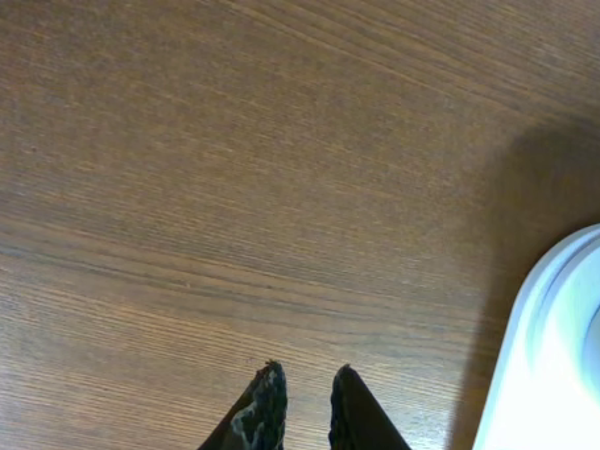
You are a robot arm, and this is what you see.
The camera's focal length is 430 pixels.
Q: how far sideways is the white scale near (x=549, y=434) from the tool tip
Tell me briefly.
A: 15.0 cm to the right, roughly.
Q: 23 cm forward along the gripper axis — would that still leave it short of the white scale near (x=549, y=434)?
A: No.
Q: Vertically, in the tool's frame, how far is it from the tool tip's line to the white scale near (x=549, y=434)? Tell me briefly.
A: Jog 16.2 cm down.
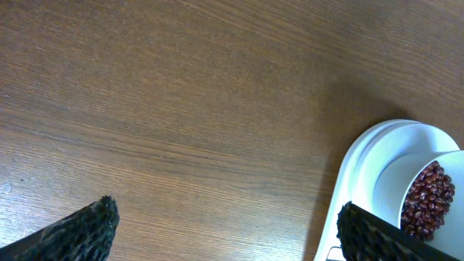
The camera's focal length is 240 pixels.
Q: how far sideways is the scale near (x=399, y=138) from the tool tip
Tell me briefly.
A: 18.1 cm to the right, roughly.
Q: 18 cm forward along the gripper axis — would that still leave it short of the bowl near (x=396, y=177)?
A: No.
